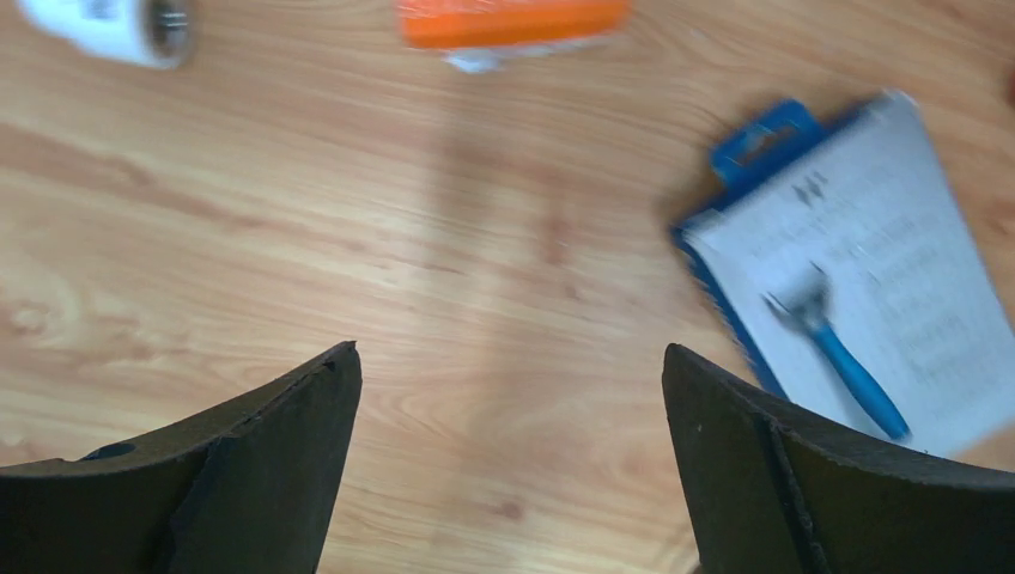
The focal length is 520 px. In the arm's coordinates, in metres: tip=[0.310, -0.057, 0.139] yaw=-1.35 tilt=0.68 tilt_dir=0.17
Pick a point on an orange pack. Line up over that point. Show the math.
Orange pack: at (515, 23)
Going straight down, the gripper lands at: (502, 272)
Gap right in the image ≈ 0.004 m
Gap up in the image ≈ 0.115 m
Image right, in the arm's axes = (cos(yaw), sin(yaw)) = (cos(-1.35), sin(-1.35)) = (0.219, -0.976)
Image up, in the arm's axes = (-sin(yaw), cos(yaw)) = (0.976, 0.219)
Move = gap right × image right + gap up × image up = 0.004 × (0.219, -0.976) + 0.115 × (0.976, 0.219) = (0.113, 0.021) m
New position = tip + move = (0.310, -0.057) + (0.113, 0.021) = (0.423, -0.036) m
Distance to move = √(0.113² + 0.021²) = 0.115 m
Already lined up (within 0.02 m)? 0.115 ≥ 0.02, so no
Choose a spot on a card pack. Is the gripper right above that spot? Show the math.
Card pack: at (861, 310)
Going straight down, the gripper lands at: (502, 272)
Gap right in the image ≈ 0.178 m
Gap up in the image ≈ -0.012 m
Image right, in the arm's axes = (cos(yaw), sin(yaw)) = (cos(-1.35), sin(-1.35)) = (0.219, -0.976)
Image up, in the arm's axes = (-sin(yaw), cos(yaw)) = (0.976, 0.219)
Move = gap right × image right + gap up × image up = 0.178 × (0.219, -0.976) + (-0.012) × (0.976, 0.219) = (0.027, -0.176) m
New position = tip + move = (0.310, -0.057) + (0.027, -0.176) = (0.337, -0.233) m
Distance to move = √(0.027² + (-0.176)²) = 0.178 m
Lined up (within 0.02 m)? 0.178 ≥ 0.02, so no
